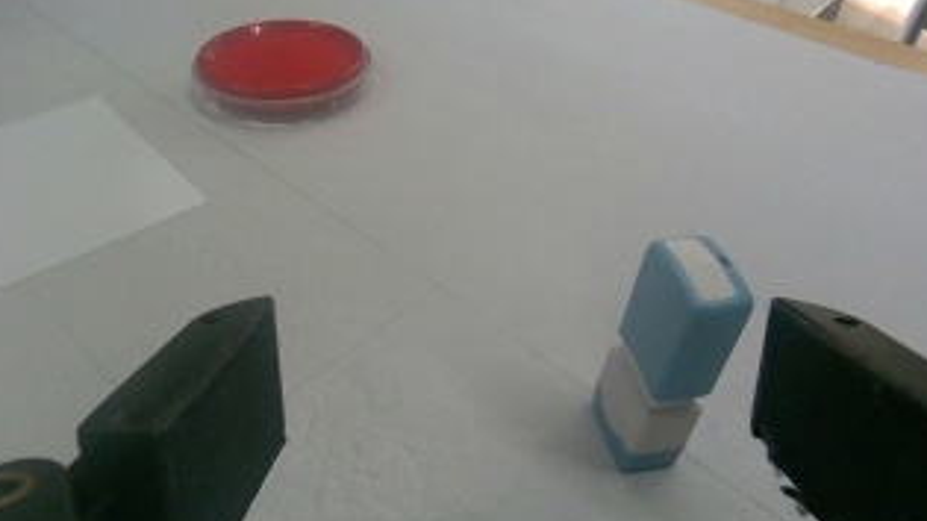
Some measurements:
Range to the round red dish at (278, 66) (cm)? 29.0 cm
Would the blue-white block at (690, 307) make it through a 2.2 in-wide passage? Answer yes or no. yes
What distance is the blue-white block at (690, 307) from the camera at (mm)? 125 mm
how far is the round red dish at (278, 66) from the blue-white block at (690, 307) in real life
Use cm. 23.5 cm
